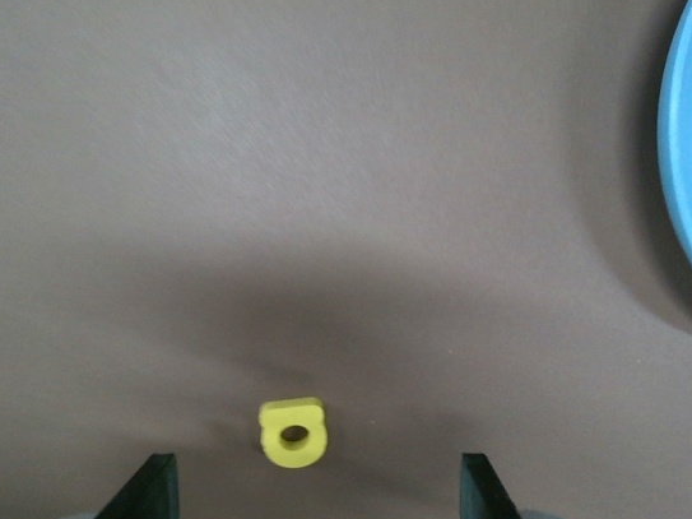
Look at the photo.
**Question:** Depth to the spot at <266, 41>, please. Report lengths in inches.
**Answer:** 7.1 in.

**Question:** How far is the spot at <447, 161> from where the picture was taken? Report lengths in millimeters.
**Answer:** 191 mm.

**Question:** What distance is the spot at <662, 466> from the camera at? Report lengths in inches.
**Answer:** 8.4 in.

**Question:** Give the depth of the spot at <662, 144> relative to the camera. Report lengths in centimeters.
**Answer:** 17.7 cm.

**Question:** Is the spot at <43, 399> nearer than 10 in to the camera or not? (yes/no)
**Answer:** Yes.

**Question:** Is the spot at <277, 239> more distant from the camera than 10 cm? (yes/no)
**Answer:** Yes.

